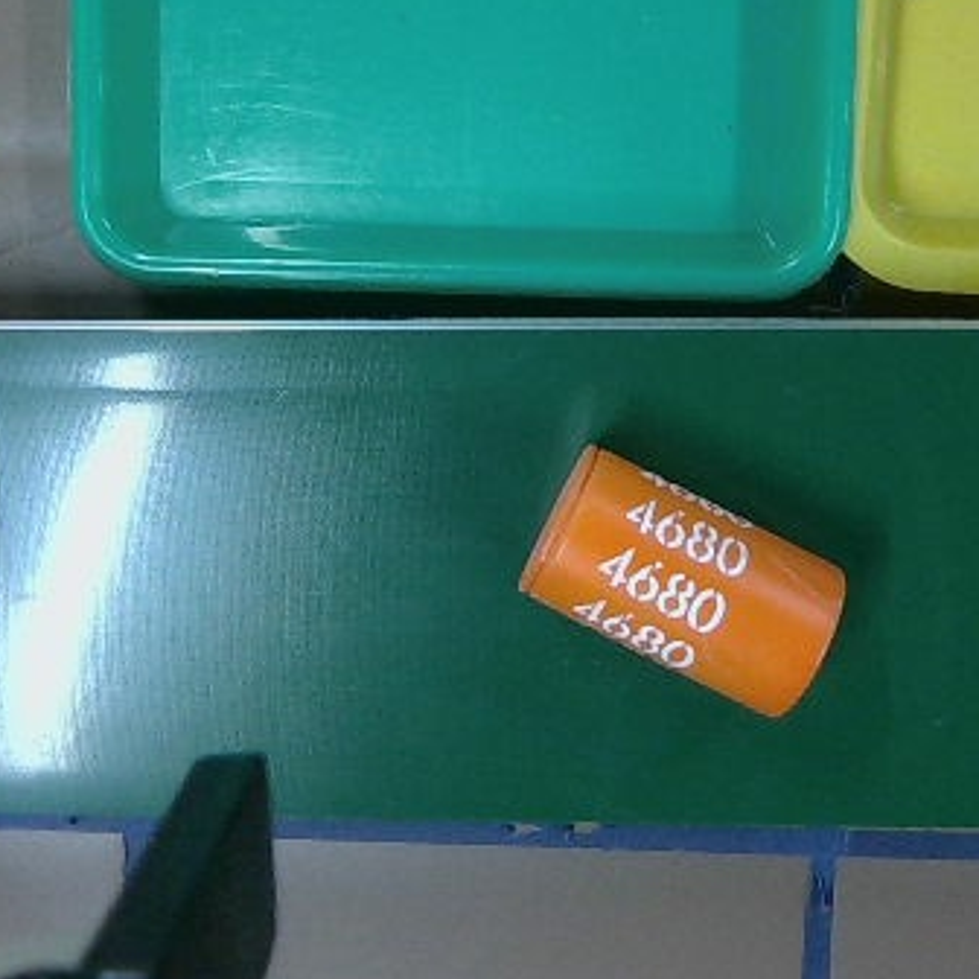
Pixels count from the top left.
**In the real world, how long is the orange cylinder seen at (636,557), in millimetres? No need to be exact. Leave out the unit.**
84

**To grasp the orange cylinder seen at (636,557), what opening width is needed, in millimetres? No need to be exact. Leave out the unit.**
47

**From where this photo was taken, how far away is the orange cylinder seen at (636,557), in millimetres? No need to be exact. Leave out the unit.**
376

